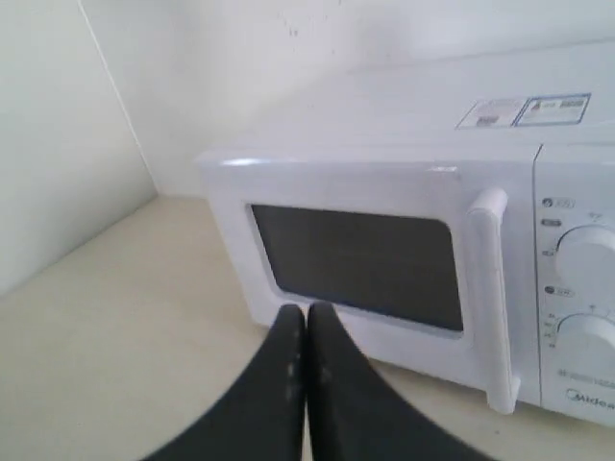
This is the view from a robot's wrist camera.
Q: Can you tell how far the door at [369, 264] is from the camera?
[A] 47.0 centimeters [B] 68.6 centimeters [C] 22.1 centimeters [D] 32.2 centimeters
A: [A]
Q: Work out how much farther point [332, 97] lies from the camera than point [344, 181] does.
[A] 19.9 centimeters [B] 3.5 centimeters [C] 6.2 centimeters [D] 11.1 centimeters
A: [A]
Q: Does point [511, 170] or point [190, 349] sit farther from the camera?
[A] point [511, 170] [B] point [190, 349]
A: [B]
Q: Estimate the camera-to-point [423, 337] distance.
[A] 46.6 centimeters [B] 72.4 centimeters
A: [A]
